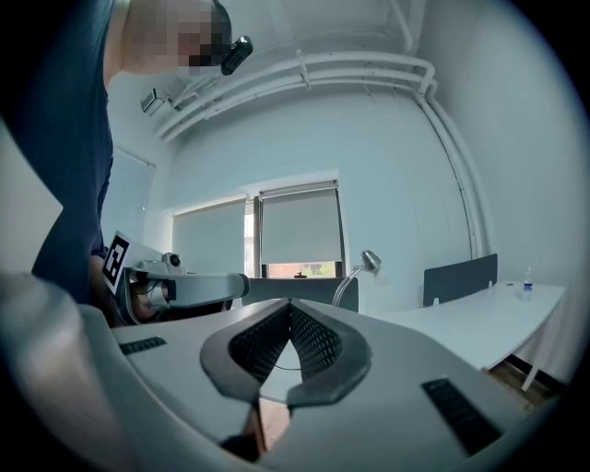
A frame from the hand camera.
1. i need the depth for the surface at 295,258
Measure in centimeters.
115.5 cm.
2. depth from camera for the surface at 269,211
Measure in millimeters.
1266 mm.
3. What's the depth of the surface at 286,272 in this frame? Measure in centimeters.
128.5 cm.
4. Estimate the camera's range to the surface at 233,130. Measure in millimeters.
1328 mm.
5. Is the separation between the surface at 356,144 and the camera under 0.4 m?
No.
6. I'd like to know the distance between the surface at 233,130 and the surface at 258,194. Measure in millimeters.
897 mm.
